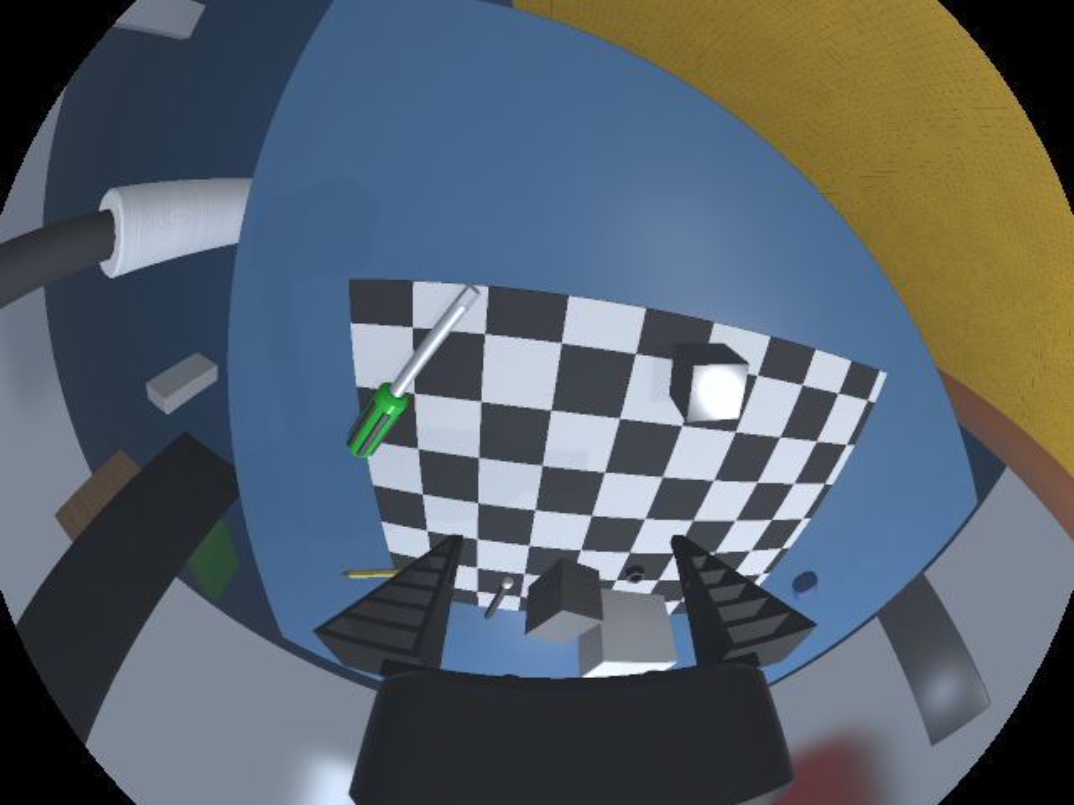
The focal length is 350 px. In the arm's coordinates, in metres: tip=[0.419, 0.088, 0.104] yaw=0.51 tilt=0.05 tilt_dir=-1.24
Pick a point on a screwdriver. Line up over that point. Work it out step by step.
Screwdriver: at (393, 393)
Where the gripper would land: (564, 423)
Offset right in the picture ~ -0.098 m
Offset up in the picture ~ 0.026 m
Picture right, in the arm's axes = (cos(yaw), sin(yaw)) = (cos(0.51), sin(0.51)) = (0.873, 0.488)
Picture up, in the arm's axes = (-sin(yaw), cos(yaw)) = (-0.488, 0.873)
Move = offset right * picture right + offset up * picture up = -0.098 * (0.873, 0.488) + 0.026 * (-0.488, 0.873) = (-0.098, -0.025) m
Target = tip + move = (0.419, 0.088) + (-0.098, -0.025) = (0.321, 0.063) m
Distance to move = sqrt((-0.098)**2 + (-0.025)**2) = 0.101 m
Lined up to begin with (within 0.02 m)? 0.101 >= 0.02, so no
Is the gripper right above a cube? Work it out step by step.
Cube: at (707, 381)
Where the gripper would land: (564, 423)
Offset right in the picture ~ 0.069 m
Offset up in the picture ~ 0.045 m
Picture right, in the arm's axes = (cos(yaw), sin(yaw)) = (cos(0.51), sin(0.51)) = (0.873, 0.488)
Picture up, in the arm's axes = (-sin(yaw), cos(yaw)) = (-0.488, 0.873)
Move = offset right * picture right + offset up * picture up = 0.069 * (0.873, 0.488) + 0.045 * (-0.488, 0.873) = (0.038, 0.073) m
Target = tip + move = (0.419, 0.088) + (0.038, 0.073) = (0.457, 0.161) m
Distance to move = sqrt(0.038**2 + 0.073**2) = 0.082 m
Lined up (within 0.02 m)? 0.082 >= 0.02, so no
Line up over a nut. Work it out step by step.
Nut: at (635, 574)
Where the gripper would land: (564, 423)
Offset right in the picture ~ 0.068 m
Offset up in the picture ~ -0.146 m
Picture right, in the arm's axes = (cos(yaw), sin(yaw)) = (cos(0.51), sin(0.51)) = (0.873, 0.488)
Picture up, in the arm's axes = (-sin(yaw), cos(yaw)) = (-0.488, 0.873)
Move = offset right * picture right + offset up * picture up = 0.068 * (0.873, 0.488) + (-0.146) * (-0.488, 0.873) = (0.131, -0.094) m
Target = tip + move = (0.419, 0.088) + (0.131, -0.094) = (0.550, -0.006) m
Distance to move = sqrt(0.131**2 + (-0.094)**2) = 0.161 m
Lined up to begin with (within 0.02 m)? 0.161 >= 0.02, so no
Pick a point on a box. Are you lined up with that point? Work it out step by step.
Box: at (628, 636)
Where the gripper would land: (564, 423)
Offset right in the picture ~ 0.065 m
Offset up in the picture ~ -0.187 m
Picture right, in the arm's axes = (cos(yaw), sin(yaw)) = (cos(0.51), sin(0.51)) = (0.873, 0.488)
Picture up, in the arm's axes = (-sin(yaw), cos(yaw)) = (-0.488, 0.873)
Move = offset right * picture right + offset up * picture up = 0.065 * (0.873, 0.488) + (-0.187) * (-0.488, 0.873) = (0.148, -0.132) m
Target = tip + move = (0.419, 0.088) + (0.148, -0.132) = (0.567, -0.044) m
Distance to move = sqrt(0.148**2 + (-0.132)**2) = 0.198 m
Lined up (within 0.02 m)? 0.198 >= 0.02, so no
